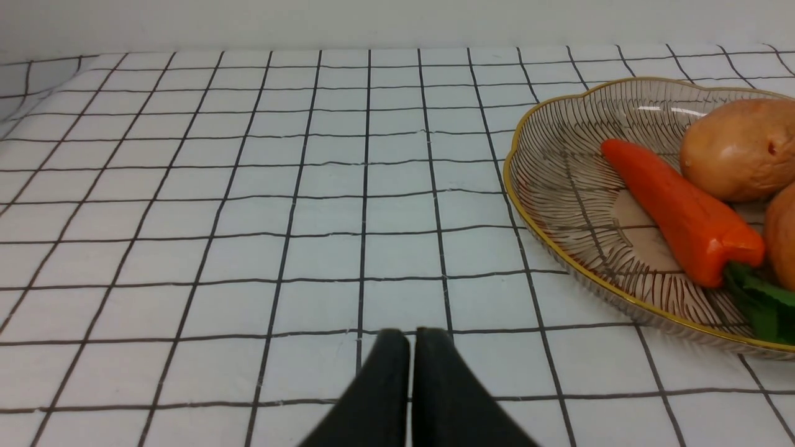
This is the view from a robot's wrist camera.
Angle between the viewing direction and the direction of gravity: 51°
